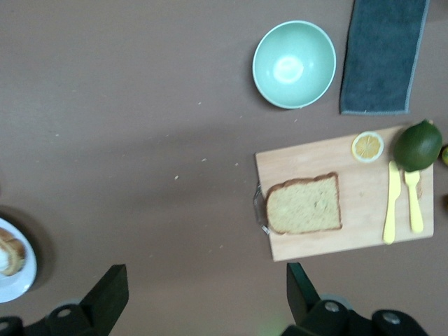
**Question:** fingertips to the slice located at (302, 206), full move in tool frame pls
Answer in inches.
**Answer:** It's 6.4 inches right, 2.1 inches down and 13.8 inches forward.

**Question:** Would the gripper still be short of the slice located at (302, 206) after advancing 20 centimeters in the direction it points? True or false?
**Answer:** True

